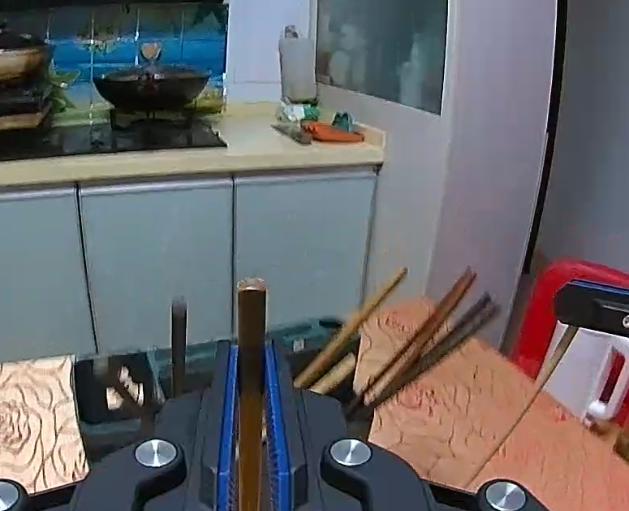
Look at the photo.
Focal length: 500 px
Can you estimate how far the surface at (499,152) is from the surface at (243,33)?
3.1 feet.
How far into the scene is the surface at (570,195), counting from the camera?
7.3 feet.
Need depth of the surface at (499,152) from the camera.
3.5 feet.
